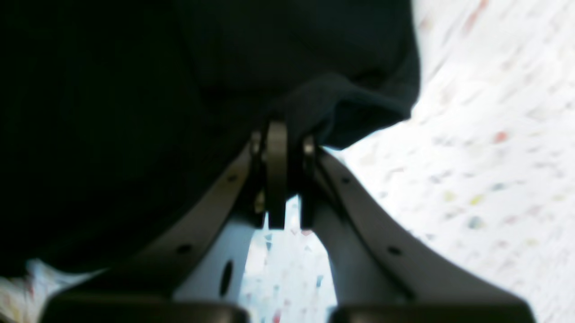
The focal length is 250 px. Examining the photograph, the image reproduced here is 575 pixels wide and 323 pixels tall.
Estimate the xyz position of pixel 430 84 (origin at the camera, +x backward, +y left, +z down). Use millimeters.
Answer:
(-216, -125, -68)

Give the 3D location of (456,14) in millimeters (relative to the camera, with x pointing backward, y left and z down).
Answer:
(-200, -138, -121)

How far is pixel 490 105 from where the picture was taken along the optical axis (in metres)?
0.217

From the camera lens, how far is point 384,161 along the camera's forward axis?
0.764 ft

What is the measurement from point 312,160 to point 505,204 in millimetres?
248

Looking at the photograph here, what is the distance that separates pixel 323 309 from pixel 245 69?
0.256m

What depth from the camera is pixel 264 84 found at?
0.194 metres

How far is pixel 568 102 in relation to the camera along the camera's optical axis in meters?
0.213

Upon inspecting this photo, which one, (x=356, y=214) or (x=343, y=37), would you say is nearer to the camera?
(x=356, y=214)

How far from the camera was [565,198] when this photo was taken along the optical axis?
9.06 inches

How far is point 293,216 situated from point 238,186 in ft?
0.580

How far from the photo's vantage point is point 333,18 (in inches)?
7.52

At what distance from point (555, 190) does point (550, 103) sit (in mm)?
83

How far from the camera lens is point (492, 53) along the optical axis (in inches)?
8.13

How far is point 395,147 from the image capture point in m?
0.230

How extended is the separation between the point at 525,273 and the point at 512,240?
1.63 inches

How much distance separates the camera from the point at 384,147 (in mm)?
230

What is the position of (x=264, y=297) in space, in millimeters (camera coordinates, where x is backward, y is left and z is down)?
(-269, 26, 149)

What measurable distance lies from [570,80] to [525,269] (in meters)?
0.185

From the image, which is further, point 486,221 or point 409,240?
point 486,221

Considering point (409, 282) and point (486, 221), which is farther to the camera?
point (486, 221)

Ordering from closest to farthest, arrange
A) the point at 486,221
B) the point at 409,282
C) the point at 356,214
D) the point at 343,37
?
the point at 409,282 → the point at 356,214 → the point at 343,37 → the point at 486,221

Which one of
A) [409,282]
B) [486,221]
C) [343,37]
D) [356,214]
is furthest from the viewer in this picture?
[486,221]
